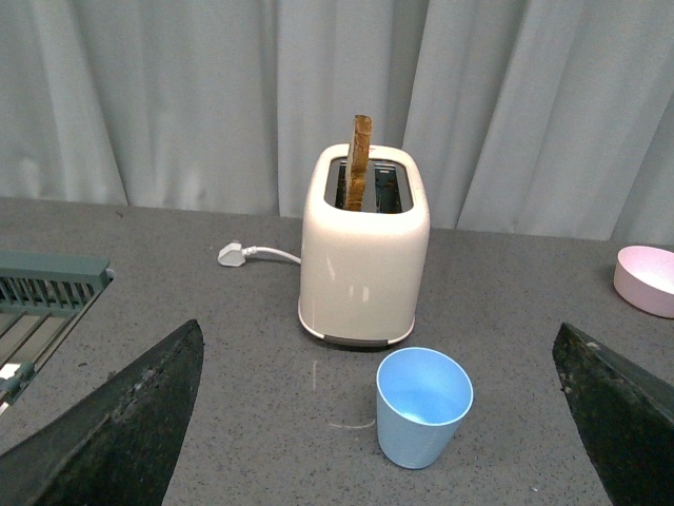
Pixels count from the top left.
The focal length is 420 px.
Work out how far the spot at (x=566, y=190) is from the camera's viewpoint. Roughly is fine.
68 centimeters.

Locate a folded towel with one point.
Not in the image.

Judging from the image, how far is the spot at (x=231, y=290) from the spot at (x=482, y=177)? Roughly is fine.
42 centimeters.

